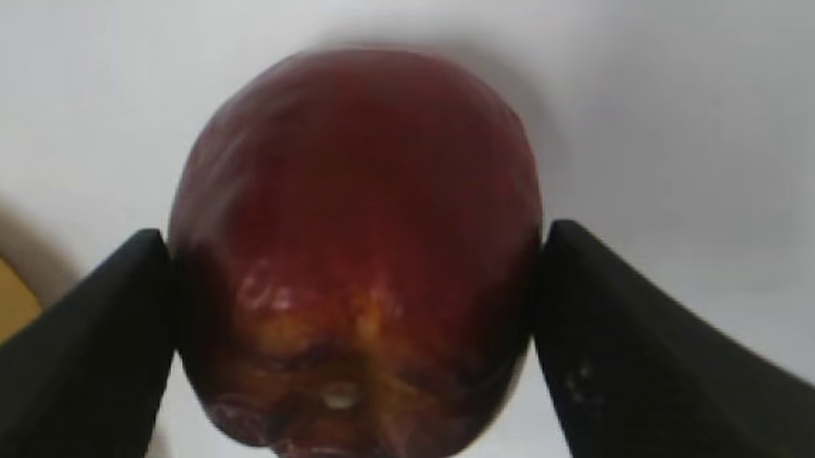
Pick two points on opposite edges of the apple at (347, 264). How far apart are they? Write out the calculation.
Real size ≈ 5.5 cm
Endpoints: (175, 264), (533, 264)
Size in the image = 533 - 175 = 358 px
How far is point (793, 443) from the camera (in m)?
0.062
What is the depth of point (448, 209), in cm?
9.9
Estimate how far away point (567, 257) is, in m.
0.106
